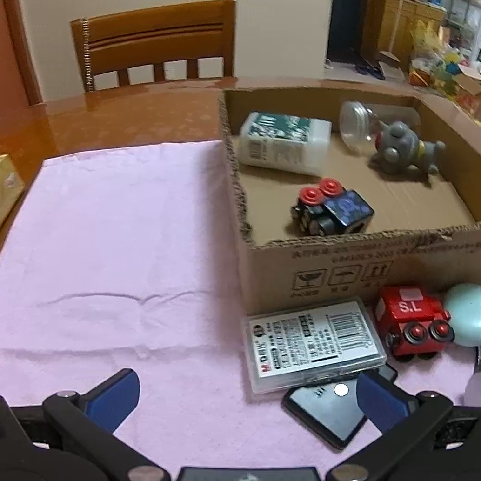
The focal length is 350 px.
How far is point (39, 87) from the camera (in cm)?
157.4
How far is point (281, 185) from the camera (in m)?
0.310
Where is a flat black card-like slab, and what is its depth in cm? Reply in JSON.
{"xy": [326, 411], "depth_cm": 19.7}
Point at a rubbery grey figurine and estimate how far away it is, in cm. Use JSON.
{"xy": [403, 150], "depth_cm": 30.1}
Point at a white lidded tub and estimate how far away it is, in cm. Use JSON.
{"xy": [284, 139], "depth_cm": 29.0}
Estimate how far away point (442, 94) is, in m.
2.536
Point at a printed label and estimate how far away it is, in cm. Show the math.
Location: (312, 346)
Edge pixels: (253, 349), (368, 327)
Span in the image = sqrt((368 - 253)**2 + (349 - 327)**2) = 117 px
True span ~ 7.6 cm
Distance = focal length * true span / span in the image = 350 * 7.6 / 117 = 22.7 cm
